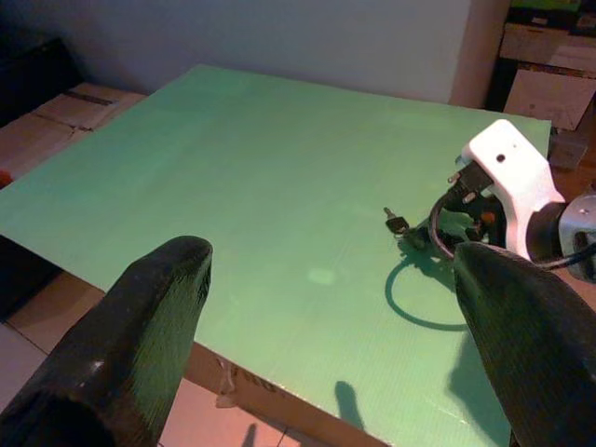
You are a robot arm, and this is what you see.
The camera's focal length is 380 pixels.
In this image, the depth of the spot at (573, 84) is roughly eighty-four centimetres.
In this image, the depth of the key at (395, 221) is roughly thirty-nine centimetres.
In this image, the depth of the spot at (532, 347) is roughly seven centimetres.
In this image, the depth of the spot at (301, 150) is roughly forty-nine centimetres.
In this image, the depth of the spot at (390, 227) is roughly thirty-nine centimetres.
